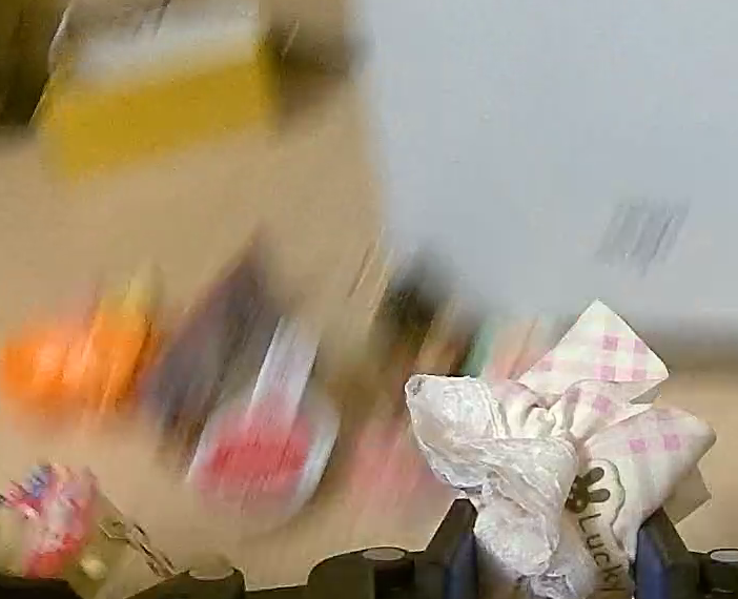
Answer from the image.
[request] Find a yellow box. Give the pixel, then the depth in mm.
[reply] (156, 99), 595 mm
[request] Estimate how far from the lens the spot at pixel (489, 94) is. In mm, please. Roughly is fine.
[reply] ~293 mm
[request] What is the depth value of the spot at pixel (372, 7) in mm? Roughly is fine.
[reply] ~291 mm
